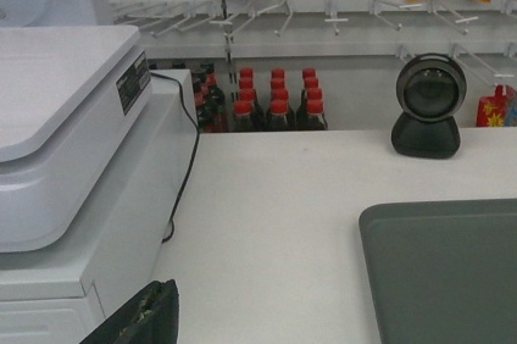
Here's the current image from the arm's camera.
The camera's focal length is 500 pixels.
so is the white register at pixel <26, 137> left of the tool tip or what
Reply YES or NO. YES.
How far forward of the tool tip is the white register at pixel <26, 137>, along the tool axis, in inches? Number only. 7.2
